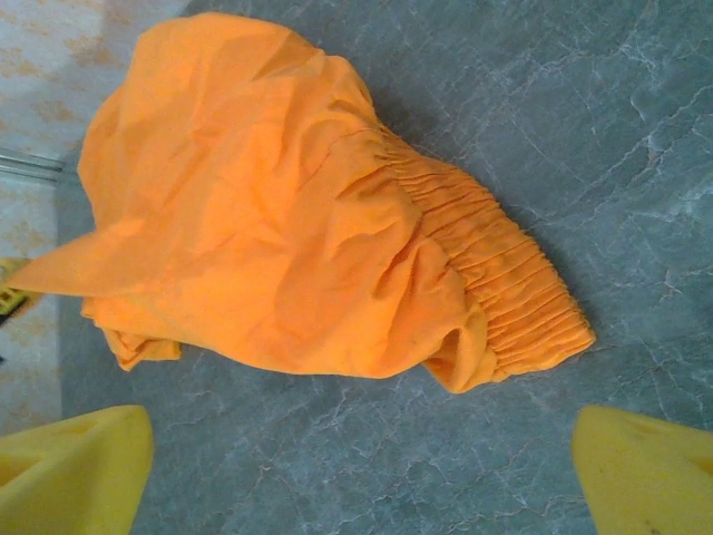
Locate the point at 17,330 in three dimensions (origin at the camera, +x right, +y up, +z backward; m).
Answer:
(-0.510, -0.099, -0.640)

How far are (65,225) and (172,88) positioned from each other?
0.469 m

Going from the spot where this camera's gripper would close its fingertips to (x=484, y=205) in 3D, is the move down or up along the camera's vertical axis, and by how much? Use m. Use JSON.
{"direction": "up", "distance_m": 0.062}

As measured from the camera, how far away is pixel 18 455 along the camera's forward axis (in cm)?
7.1

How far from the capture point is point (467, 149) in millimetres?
235

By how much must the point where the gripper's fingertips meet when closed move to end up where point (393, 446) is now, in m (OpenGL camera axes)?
(0.019, -0.070, -0.158)

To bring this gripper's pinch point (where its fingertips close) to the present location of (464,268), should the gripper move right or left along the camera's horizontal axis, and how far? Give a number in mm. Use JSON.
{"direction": "right", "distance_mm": 44}

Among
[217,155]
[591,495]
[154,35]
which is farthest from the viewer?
[154,35]

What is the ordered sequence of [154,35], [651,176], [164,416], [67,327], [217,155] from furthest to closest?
[67,327] → [164,416] → [154,35] → [217,155] → [651,176]

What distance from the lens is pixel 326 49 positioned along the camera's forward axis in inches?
12.30

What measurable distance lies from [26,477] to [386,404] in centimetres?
21.0

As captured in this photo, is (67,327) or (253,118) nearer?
(253,118)

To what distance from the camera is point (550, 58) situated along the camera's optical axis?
8.26 inches

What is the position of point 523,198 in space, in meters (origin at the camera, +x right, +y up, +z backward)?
(0.080, 0.032, -0.214)

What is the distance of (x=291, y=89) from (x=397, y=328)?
0.138 m

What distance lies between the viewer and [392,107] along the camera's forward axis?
0.270 meters

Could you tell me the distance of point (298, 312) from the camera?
0.235 meters

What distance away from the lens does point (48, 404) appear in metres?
0.639

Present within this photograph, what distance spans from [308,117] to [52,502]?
0.650ft

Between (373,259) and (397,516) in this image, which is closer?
(373,259)

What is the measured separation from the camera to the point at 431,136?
25.0cm

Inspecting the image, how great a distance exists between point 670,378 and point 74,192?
0.738 m

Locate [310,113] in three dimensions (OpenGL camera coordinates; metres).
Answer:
(-0.027, 0.080, -0.230)

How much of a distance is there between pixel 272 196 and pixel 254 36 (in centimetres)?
10.6

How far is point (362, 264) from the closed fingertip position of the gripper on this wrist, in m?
0.116

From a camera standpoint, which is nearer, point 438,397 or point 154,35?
point 438,397

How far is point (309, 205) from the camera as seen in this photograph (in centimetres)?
23.0
